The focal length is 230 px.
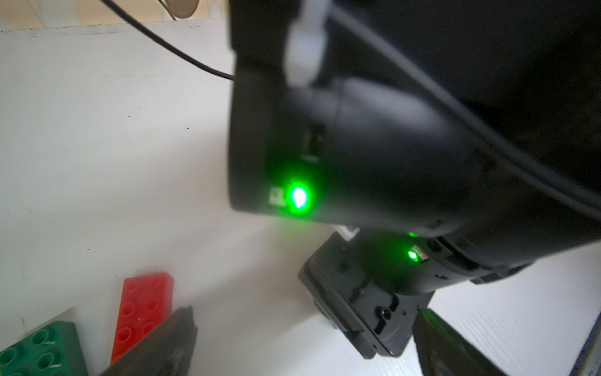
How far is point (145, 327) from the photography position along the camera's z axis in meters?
0.17

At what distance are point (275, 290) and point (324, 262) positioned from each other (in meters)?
0.11

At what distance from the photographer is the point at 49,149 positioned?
25.4 centimetres

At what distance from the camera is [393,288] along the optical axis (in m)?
0.13

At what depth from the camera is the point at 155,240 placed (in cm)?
22.4

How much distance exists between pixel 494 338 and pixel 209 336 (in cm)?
28.2

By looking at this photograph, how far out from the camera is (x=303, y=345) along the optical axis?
0.650ft

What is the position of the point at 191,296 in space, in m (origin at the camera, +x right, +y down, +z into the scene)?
(-0.098, 0.092, 0.204)

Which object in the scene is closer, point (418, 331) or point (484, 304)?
point (418, 331)

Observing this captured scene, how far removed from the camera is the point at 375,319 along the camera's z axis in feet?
0.41

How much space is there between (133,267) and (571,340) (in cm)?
46.1

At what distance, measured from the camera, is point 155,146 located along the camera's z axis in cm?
27.9

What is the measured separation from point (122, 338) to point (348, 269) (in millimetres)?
171

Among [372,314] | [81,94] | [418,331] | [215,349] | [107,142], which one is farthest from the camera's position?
[81,94]

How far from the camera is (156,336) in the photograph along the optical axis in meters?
0.07

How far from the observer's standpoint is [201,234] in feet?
0.77

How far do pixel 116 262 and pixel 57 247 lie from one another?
5.2 cm

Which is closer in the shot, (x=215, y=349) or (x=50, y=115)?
(x=215, y=349)

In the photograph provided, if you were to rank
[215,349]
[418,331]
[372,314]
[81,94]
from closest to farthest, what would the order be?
[418,331], [372,314], [215,349], [81,94]

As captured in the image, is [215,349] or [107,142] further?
[107,142]

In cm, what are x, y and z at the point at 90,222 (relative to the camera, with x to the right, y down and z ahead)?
(-20.3, 3.1, 22.2)

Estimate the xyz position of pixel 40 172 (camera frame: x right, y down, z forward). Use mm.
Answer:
(-269, -15, 240)

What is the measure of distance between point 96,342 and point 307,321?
0.17 metres
